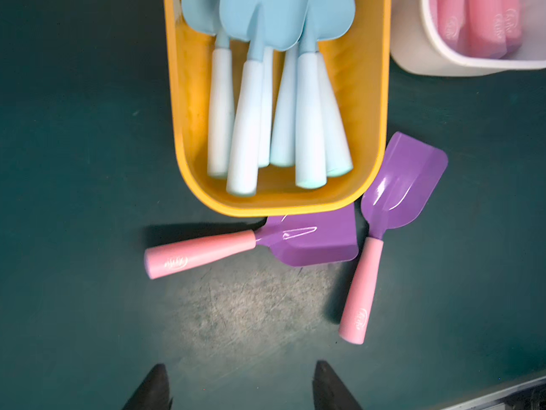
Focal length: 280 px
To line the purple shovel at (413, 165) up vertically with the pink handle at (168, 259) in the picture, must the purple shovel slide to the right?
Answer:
no
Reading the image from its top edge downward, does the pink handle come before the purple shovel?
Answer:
no
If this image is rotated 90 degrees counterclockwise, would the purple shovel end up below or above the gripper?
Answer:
above
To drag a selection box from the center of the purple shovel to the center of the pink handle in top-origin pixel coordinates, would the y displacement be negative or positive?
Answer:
positive
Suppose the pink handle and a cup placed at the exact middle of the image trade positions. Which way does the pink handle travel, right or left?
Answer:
right
